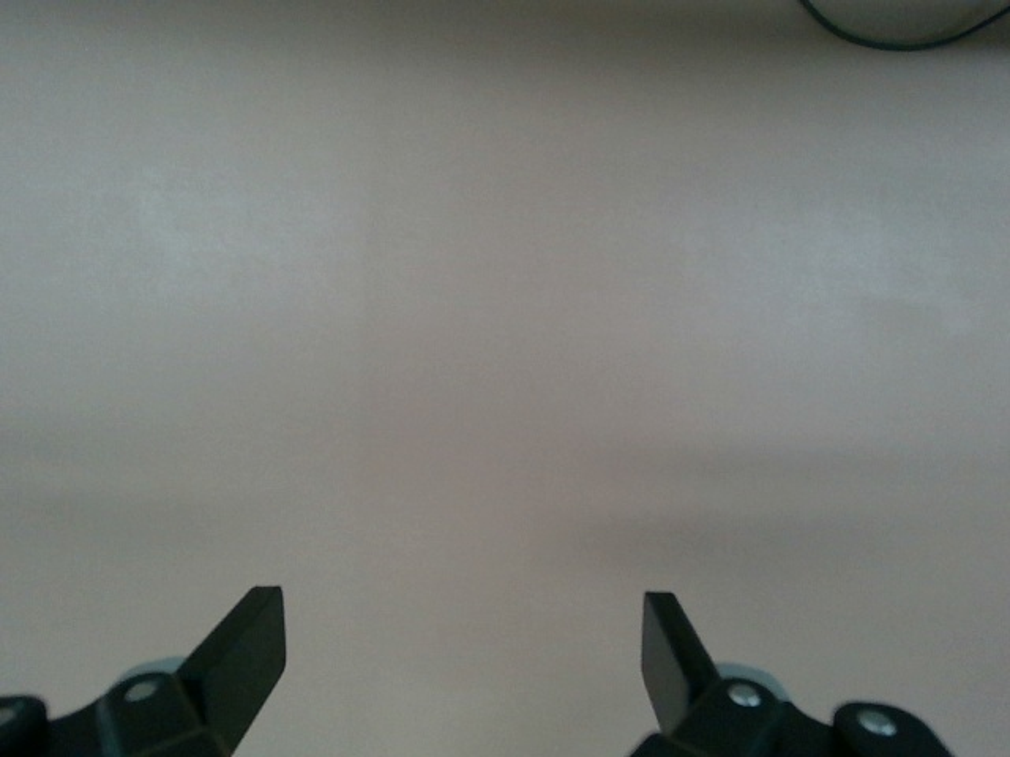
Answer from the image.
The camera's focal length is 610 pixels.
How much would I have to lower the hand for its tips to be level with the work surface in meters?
0.408 m
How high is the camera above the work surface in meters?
0.566 m
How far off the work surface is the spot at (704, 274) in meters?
0.000 m
